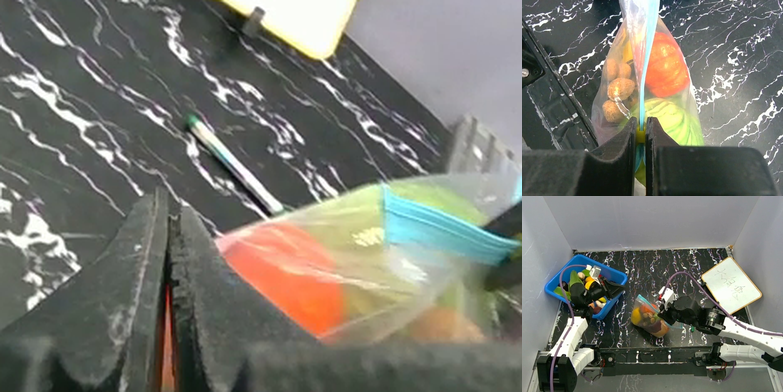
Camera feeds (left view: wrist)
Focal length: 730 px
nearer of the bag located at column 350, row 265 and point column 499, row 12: the bag located at column 350, row 265
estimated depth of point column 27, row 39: 511 millimetres
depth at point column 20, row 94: 479 millimetres
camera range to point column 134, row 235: 122 millimetres
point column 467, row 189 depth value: 335 millimetres
